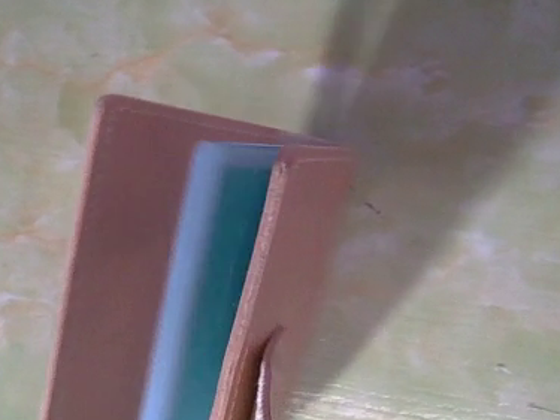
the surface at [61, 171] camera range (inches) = 7.7
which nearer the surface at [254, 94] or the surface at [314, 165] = surface at [314, 165]
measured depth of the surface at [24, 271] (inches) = 8.0
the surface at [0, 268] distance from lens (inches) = 8.0
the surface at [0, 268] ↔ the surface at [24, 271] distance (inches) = 0.4
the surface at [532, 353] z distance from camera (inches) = 7.1
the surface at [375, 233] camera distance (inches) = 7.2
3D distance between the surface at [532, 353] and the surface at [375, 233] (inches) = 2.4
